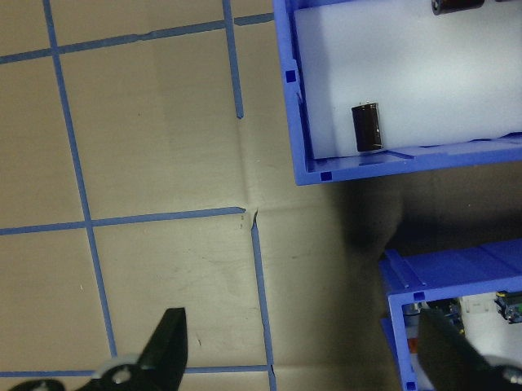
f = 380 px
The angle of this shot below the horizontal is 77 deg.
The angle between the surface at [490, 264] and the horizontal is 84 deg.
